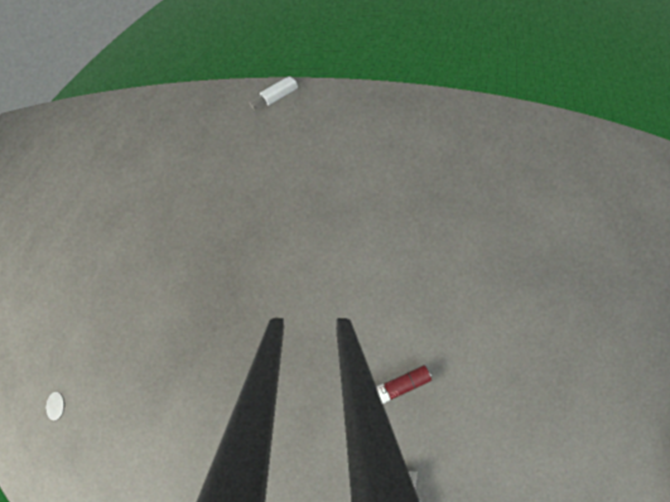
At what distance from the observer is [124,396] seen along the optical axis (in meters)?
0.222

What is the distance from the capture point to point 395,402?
0.192 m

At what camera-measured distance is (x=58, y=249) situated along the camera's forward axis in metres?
0.322

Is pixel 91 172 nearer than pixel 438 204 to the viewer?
No

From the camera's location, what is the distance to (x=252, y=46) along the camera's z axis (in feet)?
7.477

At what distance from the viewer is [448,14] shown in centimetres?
202.3

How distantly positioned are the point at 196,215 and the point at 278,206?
76 millimetres

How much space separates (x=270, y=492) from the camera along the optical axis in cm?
17.6

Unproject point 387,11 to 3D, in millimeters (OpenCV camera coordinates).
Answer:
(407, -1672, 2170)

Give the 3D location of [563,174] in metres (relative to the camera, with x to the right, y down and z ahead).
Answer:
(0.179, -0.058, 0.242)

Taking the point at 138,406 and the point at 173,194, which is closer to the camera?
the point at 138,406

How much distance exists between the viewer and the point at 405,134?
0.961 ft

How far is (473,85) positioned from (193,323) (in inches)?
70.80

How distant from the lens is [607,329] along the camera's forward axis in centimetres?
18.1

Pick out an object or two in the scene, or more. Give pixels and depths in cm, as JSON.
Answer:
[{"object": "battery", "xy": [404, 384], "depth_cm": 18.7}, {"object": "plug", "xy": [274, 93], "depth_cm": 34.6}, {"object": "coin", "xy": [56, 406], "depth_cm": 22.3}]

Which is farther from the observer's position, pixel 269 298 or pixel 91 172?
pixel 91 172

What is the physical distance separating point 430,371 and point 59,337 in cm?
31.3

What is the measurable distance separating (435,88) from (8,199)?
0.647 metres
